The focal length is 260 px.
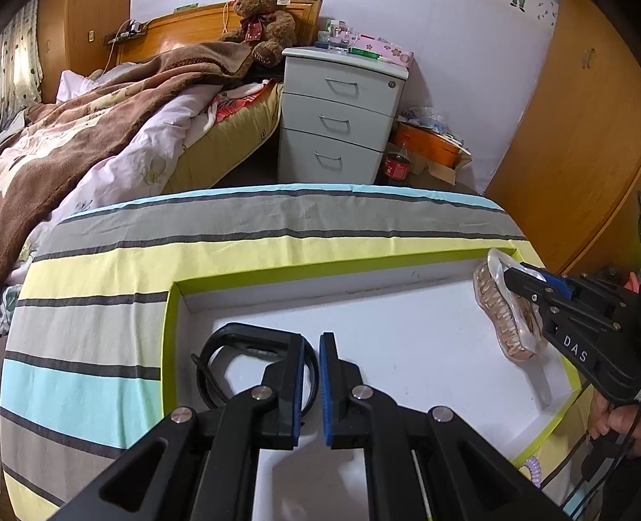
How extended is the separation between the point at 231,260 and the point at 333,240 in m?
0.080

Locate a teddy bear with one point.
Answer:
(263, 20)

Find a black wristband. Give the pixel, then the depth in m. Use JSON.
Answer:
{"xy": [246, 363], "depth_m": 0.133}

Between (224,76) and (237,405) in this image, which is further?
(224,76)

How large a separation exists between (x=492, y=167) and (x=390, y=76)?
857 millimetres

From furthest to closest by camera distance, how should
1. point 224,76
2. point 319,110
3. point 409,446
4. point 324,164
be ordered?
point 324,164, point 319,110, point 224,76, point 409,446

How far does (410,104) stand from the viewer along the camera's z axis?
1.038m

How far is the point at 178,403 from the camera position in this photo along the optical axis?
0.096 metres

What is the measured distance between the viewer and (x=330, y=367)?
0.086m

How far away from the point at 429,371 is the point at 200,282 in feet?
0.485

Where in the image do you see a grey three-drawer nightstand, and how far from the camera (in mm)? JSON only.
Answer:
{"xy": [339, 117], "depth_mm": 786}

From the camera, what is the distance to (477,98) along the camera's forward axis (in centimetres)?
89.6

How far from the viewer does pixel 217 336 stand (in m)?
0.126

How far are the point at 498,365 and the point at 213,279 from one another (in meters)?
0.207

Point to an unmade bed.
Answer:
(102,126)

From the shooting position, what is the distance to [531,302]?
6.04 inches

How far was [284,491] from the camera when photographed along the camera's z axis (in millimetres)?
90

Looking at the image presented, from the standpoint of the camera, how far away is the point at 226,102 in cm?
65.4

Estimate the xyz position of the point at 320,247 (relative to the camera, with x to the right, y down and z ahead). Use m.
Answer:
(0.000, -0.010, 0.199)

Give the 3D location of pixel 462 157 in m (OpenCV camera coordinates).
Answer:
(0.625, -0.458, 0.961)

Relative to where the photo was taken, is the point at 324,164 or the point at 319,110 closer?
the point at 319,110

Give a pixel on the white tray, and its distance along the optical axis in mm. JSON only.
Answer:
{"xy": [398, 321], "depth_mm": 166}

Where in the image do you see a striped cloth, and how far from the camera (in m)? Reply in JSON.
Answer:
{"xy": [229, 236], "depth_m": 0.191}
